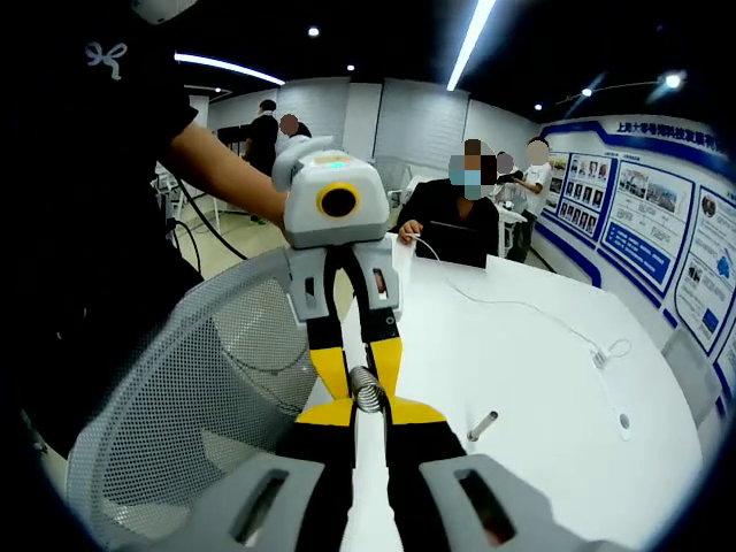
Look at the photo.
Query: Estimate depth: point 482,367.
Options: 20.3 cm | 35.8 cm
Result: 35.8 cm
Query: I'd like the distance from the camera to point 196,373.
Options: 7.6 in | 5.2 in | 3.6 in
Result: 7.6 in
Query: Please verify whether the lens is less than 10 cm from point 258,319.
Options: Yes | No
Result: No
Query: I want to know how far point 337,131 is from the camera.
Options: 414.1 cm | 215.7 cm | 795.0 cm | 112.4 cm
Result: 414.1 cm
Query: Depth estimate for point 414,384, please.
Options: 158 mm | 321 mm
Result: 321 mm
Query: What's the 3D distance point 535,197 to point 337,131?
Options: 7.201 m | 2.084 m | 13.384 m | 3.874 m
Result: 3.874 m
